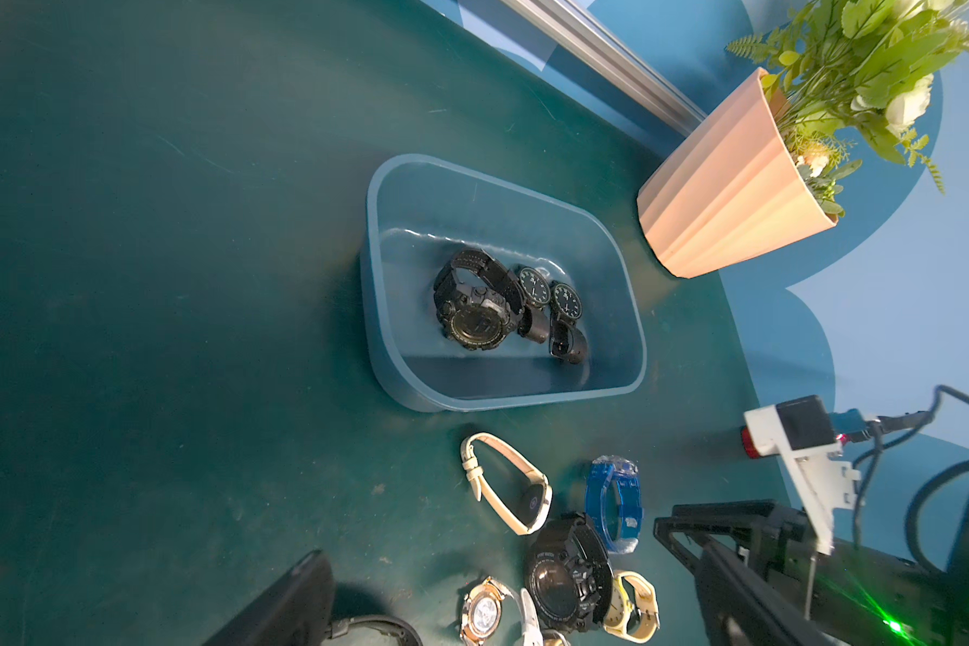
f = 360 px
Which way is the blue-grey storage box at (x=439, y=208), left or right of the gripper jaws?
The answer is left.

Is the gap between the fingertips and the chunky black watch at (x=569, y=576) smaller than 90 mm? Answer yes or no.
no

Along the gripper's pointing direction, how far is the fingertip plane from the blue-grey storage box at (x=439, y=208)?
Around 0.231 m to go.

